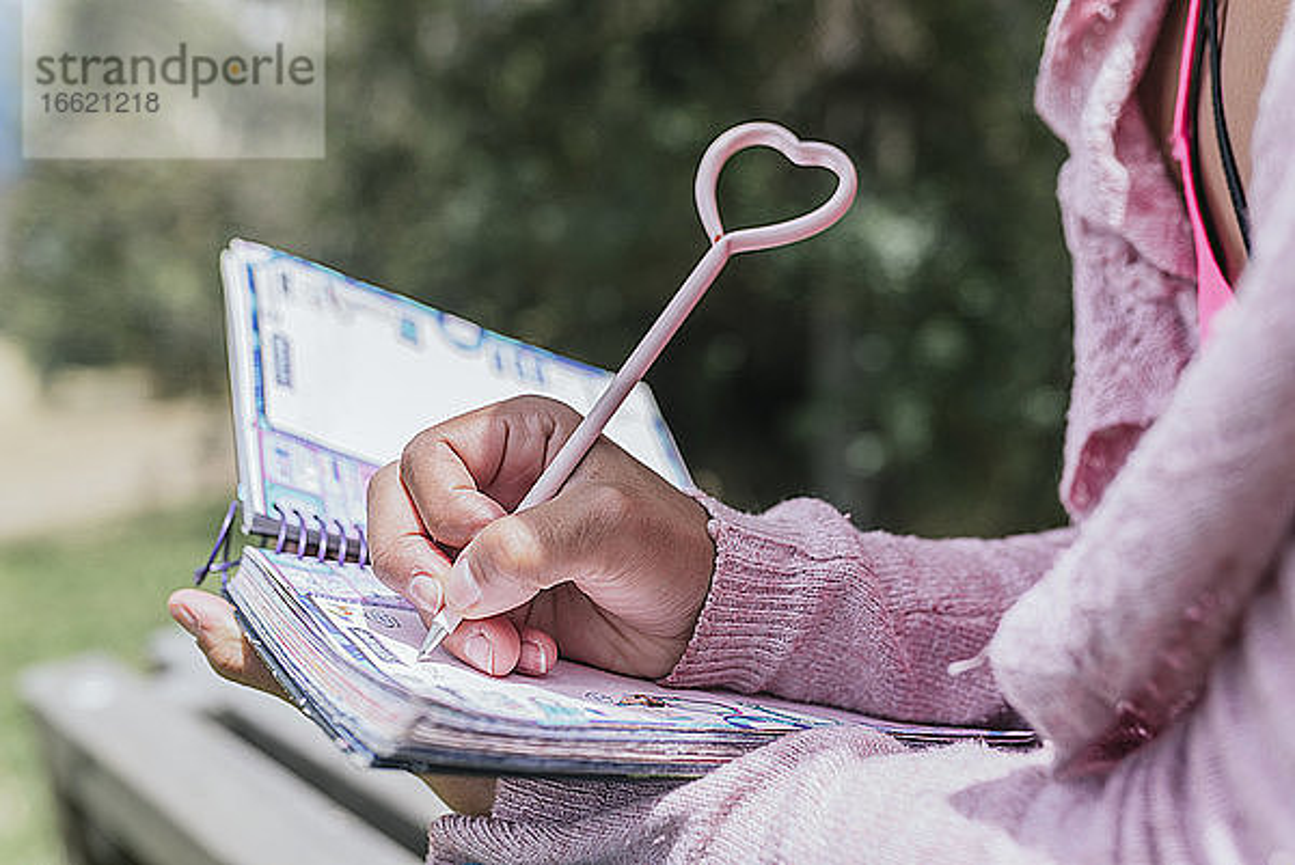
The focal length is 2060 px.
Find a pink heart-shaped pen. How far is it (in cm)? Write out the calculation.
Position in the image: (691, 292)
Edge pixels: (419, 654), (808, 141)
Apparent size = √((808 - 419)² + (654 - 141)²) = 644 px
Physical size ≈ 20.0 cm
Depth = focal length × physical size / apparent size = 2060 × 20.0 / 644 = 64.0 cm
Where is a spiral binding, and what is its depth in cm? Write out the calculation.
Position in the image: (283, 540)
Edge pixels: (212, 548), (363, 536)
Apparent size = √((363 - 212)² + (548 - 536)²) = 151 px
Physical size ≈ 5.0 cm
Depth = focal length × physical size / apparent size = 2060 × 5.0 / 151 = 68.2 cm
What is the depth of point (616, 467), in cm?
63.6
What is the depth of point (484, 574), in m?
0.60
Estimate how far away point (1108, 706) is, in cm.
50.6
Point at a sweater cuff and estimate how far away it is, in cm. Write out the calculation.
Position in the image: (747, 602)
Edge pixels: (726, 687), (775, 510)
Apparent size = √((775 - 726)² + (687 - 510)²) = 184 px
Physical size ≈ 5.9 cm
Depth = focal length × physical size / apparent size = 2060 × 5.9 / 184 = 66.1 cm
